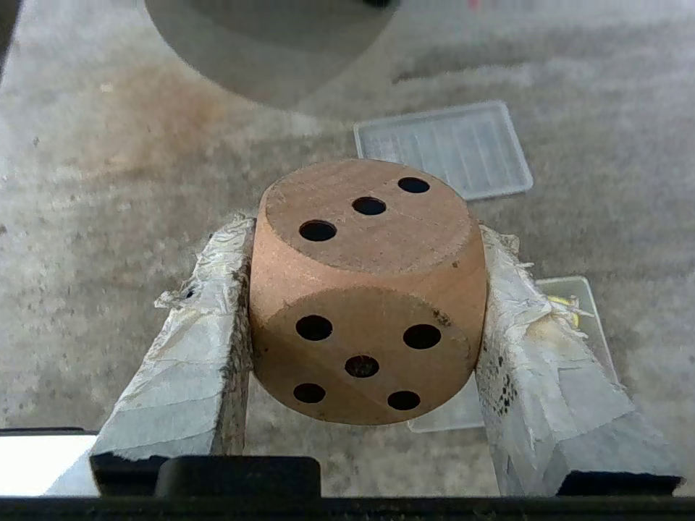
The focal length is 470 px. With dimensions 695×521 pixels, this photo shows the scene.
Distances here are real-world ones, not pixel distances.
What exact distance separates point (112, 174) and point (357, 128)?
17.89 inches

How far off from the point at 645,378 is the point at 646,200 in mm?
288

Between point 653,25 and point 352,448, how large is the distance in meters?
0.95

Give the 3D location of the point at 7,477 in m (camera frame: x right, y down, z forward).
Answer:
(-0.313, 0.200, 0.406)

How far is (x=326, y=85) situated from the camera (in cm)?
88.9

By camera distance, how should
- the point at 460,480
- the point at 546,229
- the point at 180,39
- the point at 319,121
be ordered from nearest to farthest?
the point at 460,480 < the point at 546,229 < the point at 319,121 < the point at 180,39

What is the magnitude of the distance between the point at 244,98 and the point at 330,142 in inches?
7.87

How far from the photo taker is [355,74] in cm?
89.6

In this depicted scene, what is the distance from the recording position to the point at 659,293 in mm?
717

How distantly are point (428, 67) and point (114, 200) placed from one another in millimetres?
631

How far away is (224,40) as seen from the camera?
0.95 m

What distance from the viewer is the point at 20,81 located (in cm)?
92.8

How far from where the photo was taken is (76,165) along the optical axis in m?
0.84

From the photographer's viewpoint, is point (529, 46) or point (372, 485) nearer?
point (372, 485)

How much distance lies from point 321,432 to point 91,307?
42.2cm

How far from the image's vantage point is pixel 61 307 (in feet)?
2.41

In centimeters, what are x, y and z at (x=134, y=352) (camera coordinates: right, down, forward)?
(-33.2, 14.4, 70.2)

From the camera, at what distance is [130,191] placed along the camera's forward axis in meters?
0.81

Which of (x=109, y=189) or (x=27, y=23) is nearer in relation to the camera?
(x=109, y=189)

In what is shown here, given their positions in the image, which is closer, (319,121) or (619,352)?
(619,352)

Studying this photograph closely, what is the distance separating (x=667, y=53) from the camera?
0.89 m

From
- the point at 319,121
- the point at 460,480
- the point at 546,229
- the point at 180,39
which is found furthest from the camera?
the point at 180,39

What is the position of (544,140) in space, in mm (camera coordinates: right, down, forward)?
(335, -206, 824)
